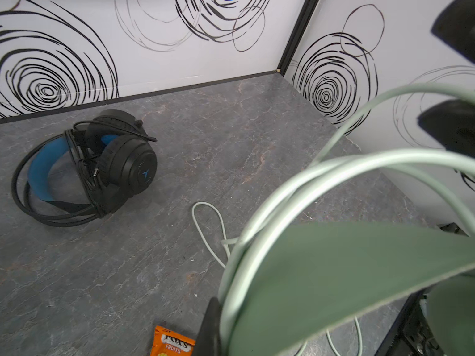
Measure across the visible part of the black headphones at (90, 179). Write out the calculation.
Actual size ≈ 16.7 cm
Edge pixels: (63, 132), (110, 213)
Apparent size = √((110 − 63)² + (213 − 132)²) = 94 px
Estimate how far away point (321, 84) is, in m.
0.748
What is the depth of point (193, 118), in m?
0.552
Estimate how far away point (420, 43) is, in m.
0.516
